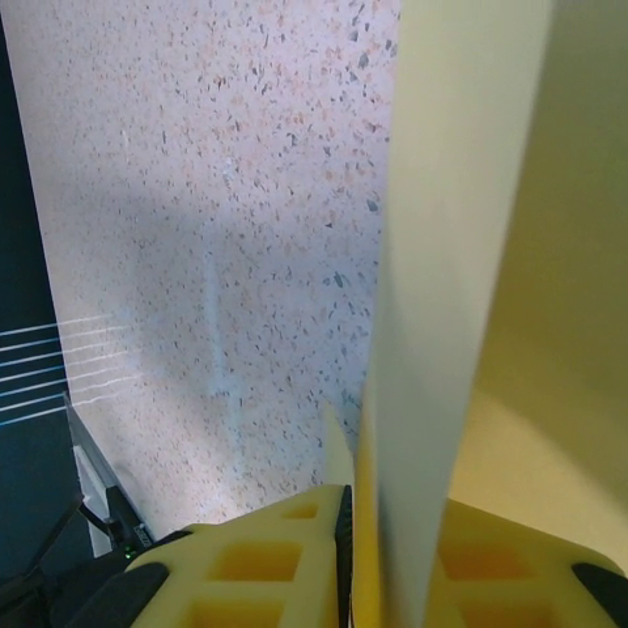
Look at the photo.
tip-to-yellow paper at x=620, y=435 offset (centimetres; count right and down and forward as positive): 4.4, -1.5, 0.3
